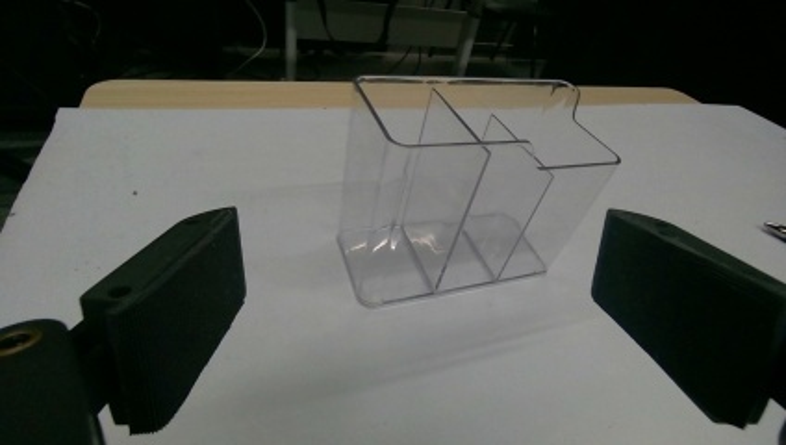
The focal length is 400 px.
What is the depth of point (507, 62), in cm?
225.5
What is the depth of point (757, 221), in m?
0.348
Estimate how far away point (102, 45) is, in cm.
145.1
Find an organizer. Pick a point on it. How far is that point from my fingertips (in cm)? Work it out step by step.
Where the fingertips would meet: pixel (427, 249), depth: about 11.4 cm
Organizer: pixel (479, 171), depth: about 18.2 cm
Ahead = object depth - fingertip depth = 18.2 - 11.4 = 6.8 cm
Right of the fingertips: about 2.9 cm
Down from the fingertips: about -3.1 cm
Distance = sqrt(ahead^2 + right^2 + down^2) = sqrt(6.8^2 + 2.9^2 + (-3.1)^2) = 8.0 cm
